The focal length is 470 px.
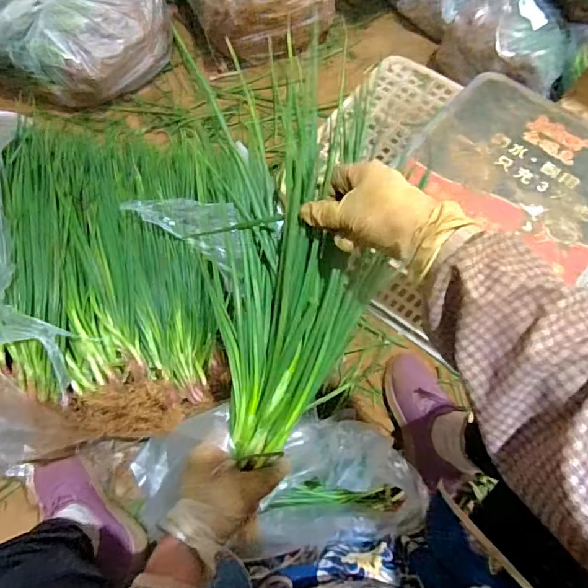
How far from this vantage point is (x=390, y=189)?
14.29 inches

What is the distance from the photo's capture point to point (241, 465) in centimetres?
42.1

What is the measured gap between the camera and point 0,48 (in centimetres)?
83.5

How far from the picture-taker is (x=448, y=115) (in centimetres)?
73.3

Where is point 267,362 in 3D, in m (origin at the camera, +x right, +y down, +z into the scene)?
(-0.027, 0.061, 0.422)

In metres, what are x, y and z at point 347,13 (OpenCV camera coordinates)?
(0.130, -0.724, 1.199)

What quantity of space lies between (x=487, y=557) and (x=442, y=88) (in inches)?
30.43

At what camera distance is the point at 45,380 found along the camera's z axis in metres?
0.55

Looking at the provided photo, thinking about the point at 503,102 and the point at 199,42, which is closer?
the point at 503,102

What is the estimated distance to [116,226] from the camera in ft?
2.11

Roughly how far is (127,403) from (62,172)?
0.34m

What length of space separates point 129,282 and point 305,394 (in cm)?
32.1

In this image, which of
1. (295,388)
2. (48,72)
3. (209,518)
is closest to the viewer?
(209,518)

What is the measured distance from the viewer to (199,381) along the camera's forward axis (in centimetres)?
69.9

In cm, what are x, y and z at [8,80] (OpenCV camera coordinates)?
(-61.2, -45.8, 90.0)

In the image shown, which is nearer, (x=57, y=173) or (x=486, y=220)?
(x=57, y=173)

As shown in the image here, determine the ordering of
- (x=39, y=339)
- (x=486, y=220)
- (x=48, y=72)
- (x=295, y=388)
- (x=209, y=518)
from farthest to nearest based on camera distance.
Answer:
(x=48, y=72) > (x=486, y=220) > (x=39, y=339) > (x=295, y=388) > (x=209, y=518)

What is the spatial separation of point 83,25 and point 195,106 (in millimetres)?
291

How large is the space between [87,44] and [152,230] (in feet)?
1.60

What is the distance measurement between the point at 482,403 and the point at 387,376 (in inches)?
20.73

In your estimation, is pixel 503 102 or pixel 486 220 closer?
pixel 486 220

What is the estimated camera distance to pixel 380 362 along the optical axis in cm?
85.2

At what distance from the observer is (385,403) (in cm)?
83.6
